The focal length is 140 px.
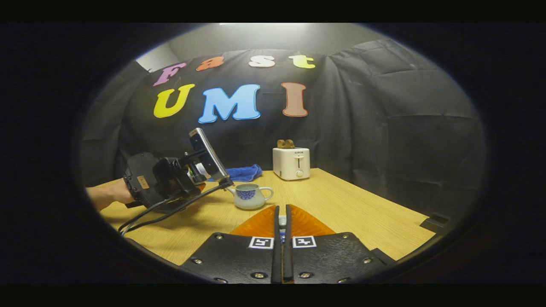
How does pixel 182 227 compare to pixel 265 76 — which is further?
pixel 265 76

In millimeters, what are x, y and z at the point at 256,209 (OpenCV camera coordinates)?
(-44, 148, 312)

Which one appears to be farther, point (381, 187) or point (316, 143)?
point (316, 143)

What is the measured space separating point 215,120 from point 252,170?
0.403 m

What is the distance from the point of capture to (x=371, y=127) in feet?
1.756

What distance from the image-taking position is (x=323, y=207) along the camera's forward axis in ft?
0.971

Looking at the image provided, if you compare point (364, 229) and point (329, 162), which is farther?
point (329, 162)

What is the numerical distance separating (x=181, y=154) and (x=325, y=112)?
3.126ft

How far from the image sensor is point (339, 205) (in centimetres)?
29.0

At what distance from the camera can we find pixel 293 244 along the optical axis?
6.2 cm

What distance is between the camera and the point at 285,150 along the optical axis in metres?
0.559

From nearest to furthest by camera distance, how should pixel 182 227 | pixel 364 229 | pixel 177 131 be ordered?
pixel 364 229
pixel 182 227
pixel 177 131

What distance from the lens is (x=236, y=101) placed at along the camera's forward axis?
28.14 inches

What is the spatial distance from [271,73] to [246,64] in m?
0.212

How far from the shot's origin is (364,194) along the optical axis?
0.330 meters

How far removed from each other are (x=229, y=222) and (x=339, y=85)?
38.30 inches

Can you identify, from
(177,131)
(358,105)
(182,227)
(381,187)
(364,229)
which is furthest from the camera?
(177,131)

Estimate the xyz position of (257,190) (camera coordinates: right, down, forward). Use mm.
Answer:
(-38, 93, 317)

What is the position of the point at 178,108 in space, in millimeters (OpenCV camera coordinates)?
(-630, -368, 678)

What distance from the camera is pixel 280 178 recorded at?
2.004ft

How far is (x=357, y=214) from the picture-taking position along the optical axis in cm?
23.1

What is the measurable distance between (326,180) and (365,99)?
21.03 inches

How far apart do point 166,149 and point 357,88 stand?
4.169 feet
